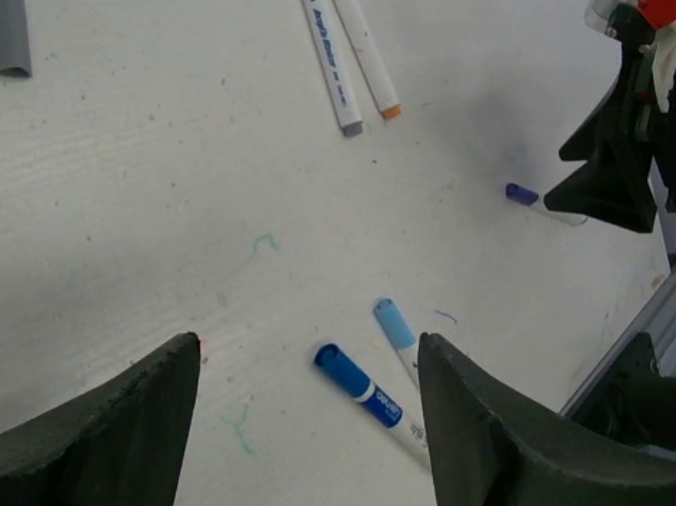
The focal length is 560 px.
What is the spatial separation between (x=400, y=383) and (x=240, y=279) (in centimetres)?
12.8

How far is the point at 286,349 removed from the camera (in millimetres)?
283

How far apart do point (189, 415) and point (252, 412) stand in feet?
0.449

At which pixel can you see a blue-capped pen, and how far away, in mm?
[369, 396], 302 mm

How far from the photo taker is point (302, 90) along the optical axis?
305 mm

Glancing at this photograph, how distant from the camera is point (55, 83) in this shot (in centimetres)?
21.8

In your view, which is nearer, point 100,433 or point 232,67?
point 100,433

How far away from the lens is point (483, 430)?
8.7cm

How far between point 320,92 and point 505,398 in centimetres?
24.9

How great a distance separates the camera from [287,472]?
27.8cm

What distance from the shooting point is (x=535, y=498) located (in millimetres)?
66

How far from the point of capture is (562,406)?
1.547 feet

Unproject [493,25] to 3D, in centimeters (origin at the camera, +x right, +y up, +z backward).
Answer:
(12.7, 18.5, -44.7)

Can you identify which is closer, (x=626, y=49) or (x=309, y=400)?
(x=309, y=400)

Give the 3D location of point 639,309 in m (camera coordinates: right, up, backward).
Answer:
(0.330, -0.062, -0.604)

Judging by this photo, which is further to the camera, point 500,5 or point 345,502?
point 500,5

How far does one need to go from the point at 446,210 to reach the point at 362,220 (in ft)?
0.272

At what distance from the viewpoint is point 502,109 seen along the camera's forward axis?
445mm

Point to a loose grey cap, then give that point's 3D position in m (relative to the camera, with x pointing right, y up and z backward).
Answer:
[9, 30], at (-0.120, 0.081, -0.202)

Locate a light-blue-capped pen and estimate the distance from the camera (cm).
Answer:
(398, 329), 32.9 cm
